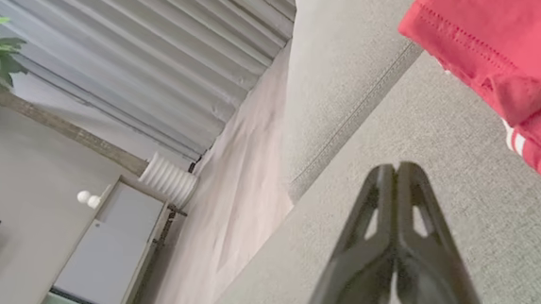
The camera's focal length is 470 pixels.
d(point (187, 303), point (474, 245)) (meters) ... 2.08
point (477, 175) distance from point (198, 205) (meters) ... 3.04
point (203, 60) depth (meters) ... 3.96
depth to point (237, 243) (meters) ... 1.96
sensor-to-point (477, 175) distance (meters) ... 0.21
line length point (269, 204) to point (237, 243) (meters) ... 0.22
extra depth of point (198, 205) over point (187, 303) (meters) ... 1.05
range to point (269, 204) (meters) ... 1.86
